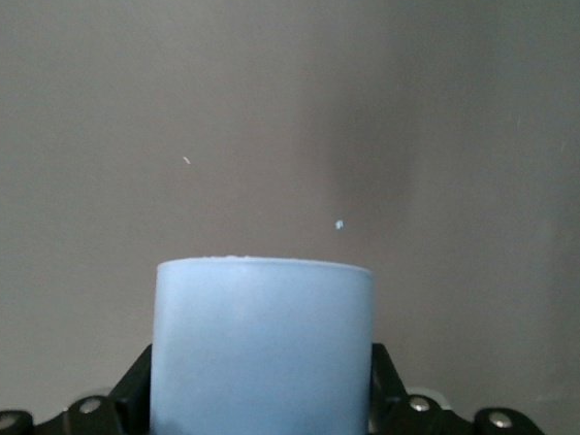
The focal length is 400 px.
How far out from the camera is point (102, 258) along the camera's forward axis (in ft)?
1.182

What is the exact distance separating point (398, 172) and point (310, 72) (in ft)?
0.396

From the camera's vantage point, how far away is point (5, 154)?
352mm

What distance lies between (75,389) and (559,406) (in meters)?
0.460

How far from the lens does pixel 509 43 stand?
365mm

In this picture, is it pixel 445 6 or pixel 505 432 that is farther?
pixel 445 6

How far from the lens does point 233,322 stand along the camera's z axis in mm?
109

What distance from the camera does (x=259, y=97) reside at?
1.177ft

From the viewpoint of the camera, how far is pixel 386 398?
116 mm

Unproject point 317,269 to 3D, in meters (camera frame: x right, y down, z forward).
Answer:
(0.008, 0.015, 0.116)

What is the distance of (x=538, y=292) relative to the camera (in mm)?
376

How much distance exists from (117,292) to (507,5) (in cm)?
44.1

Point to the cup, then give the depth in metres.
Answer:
(262,361), 0.108 metres

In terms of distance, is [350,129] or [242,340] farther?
[350,129]

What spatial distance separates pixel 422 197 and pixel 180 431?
0.310 m

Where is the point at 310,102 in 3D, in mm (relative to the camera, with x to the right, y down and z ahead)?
(18, -103, 361)

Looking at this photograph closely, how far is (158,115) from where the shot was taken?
356 mm

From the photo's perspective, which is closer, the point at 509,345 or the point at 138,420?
the point at 138,420
